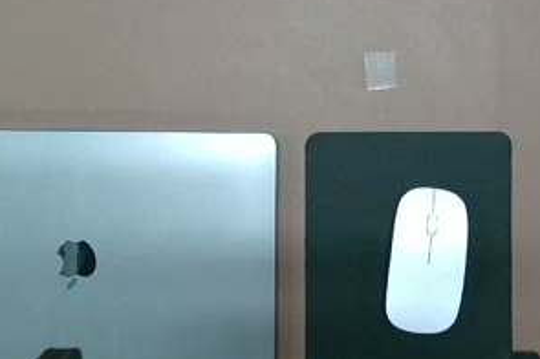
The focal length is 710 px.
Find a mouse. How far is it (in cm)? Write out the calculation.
Pixel: (429, 242)
Edges: (419, 331), (436, 190)
Size in the image = sqrt((436 - 419)^2 + (331 - 190)^2) = 142 px
Physical size ≈ 11.2 cm
Depth = focal length * physical size / size in the image = 710 * 11.2 / 142 = 56.0 cm
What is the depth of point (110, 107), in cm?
56.6
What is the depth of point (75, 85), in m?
0.567
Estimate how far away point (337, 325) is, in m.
0.560
